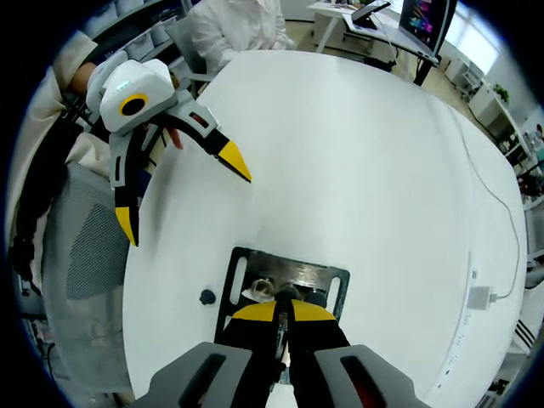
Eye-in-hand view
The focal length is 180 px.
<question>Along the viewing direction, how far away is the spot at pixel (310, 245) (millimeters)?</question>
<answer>202 millimeters.</answer>
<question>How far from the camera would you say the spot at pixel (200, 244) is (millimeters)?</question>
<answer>208 millimeters.</answer>
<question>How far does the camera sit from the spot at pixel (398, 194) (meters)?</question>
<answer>0.214 meters.</answer>
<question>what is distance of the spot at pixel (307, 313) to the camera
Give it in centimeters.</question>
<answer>8.9 centimeters.</answer>
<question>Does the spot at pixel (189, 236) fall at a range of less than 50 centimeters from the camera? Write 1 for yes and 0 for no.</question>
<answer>1</answer>
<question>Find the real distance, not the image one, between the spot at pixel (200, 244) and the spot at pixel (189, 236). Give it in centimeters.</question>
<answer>2.0 centimeters.</answer>
